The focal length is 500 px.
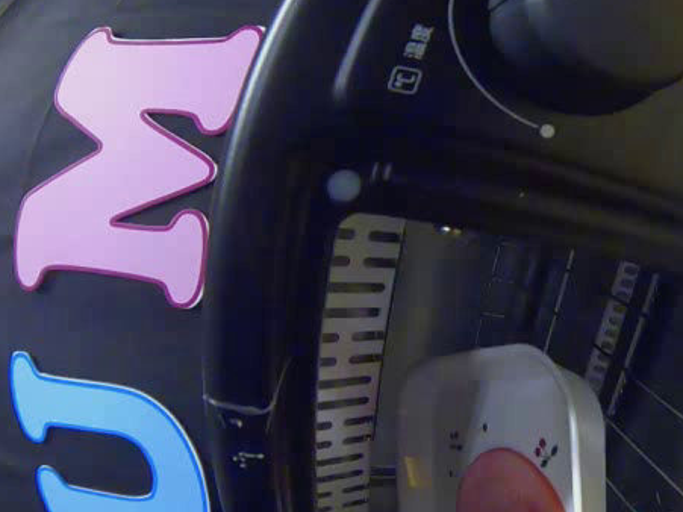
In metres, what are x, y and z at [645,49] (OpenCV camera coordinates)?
(0.042, -0.040, 0.062)

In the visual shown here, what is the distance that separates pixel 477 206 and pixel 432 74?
1.06 inches

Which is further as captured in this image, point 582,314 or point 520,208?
point 582,314

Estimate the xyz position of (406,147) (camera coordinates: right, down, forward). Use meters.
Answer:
(0.009, -0.019, 0.077)

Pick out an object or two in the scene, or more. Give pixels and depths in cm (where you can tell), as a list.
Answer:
- black toaster oven (577,108): 7.3 cm
- white square plate (488,412)

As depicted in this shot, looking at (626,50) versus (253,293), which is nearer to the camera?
(626,50)

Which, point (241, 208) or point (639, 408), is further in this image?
point (639, 408)

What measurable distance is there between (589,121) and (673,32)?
23mm

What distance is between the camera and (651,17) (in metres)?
0.060

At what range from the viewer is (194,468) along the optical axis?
0.586 metres

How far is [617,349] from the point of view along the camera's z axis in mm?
205

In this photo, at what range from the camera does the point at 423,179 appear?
3.13 inches

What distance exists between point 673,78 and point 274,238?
7.0 cm

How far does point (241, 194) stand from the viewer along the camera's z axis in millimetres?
79

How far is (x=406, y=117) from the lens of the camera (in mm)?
75

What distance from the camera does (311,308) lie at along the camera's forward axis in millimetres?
87

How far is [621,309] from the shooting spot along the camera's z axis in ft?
0.669
